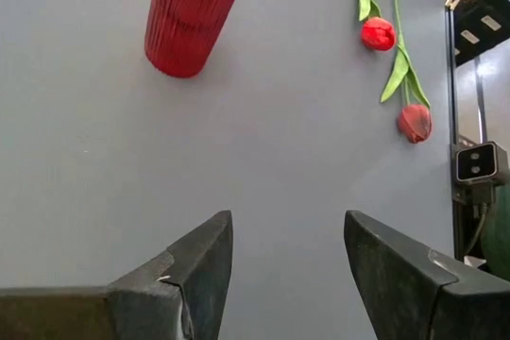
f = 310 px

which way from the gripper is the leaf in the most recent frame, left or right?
right
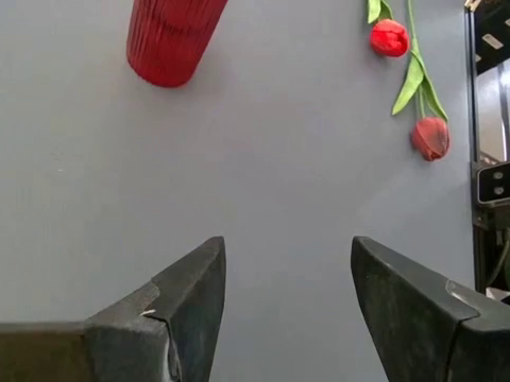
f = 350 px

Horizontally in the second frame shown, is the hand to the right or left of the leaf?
left
